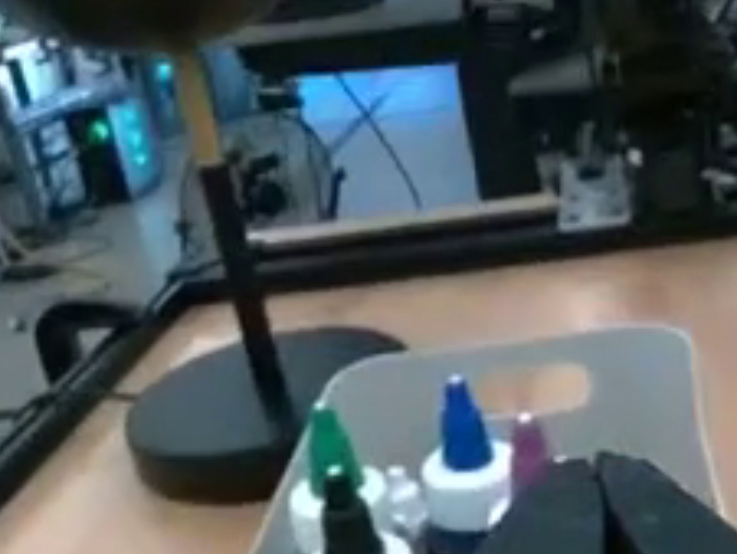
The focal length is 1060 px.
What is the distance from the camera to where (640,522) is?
85 millimetres

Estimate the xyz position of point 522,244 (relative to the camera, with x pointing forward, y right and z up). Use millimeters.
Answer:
(744, 110, 23)

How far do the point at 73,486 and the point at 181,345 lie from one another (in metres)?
0.177

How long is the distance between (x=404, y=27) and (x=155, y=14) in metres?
0.768

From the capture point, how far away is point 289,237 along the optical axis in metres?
0.881

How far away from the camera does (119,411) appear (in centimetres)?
64.2

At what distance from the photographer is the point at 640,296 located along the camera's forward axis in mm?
643

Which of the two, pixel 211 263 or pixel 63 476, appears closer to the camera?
pixel 63 476

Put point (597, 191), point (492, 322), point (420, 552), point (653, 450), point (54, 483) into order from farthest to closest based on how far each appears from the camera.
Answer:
point (597, 191) > point (492, 322) > point (54, 483) > point (653, 450) > point (420, 552)

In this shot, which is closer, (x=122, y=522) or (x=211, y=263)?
(x=122, y=522)

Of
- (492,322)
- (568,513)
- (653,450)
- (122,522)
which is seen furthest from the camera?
(492,322)

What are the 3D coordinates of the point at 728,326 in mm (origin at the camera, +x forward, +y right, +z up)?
(579, 203, -28)

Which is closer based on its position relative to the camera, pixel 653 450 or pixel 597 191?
pixel 653 450

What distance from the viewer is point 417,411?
1.349ft

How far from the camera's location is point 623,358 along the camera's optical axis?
1.301ft

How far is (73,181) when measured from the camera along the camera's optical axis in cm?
498.1

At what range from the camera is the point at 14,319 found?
367.6cm

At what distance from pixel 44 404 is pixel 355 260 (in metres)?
0.245

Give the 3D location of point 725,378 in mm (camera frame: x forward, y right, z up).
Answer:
(521, 181, -52)

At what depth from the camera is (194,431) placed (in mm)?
530

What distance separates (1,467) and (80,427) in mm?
69

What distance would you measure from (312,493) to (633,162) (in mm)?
509

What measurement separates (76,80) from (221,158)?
4648mm
